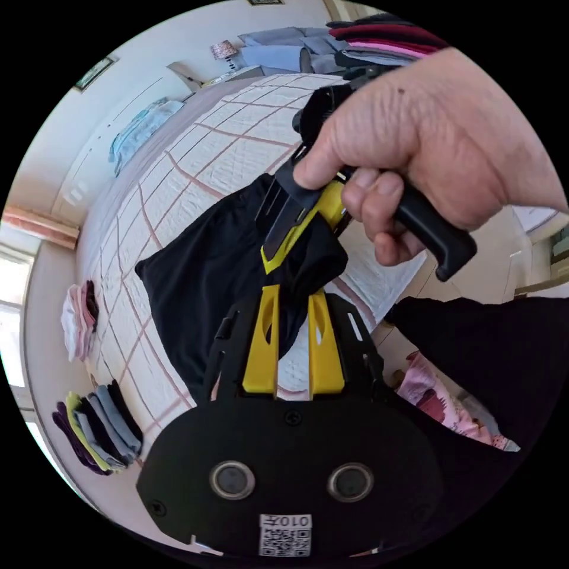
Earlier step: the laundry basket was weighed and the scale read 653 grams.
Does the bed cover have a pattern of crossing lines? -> Yes, it does.
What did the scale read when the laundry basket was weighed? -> 653 grams
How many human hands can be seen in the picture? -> There is one hand visible.
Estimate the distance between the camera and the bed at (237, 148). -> ~36.4 centimetres
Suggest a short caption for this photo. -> Folding dark clothes on a bed
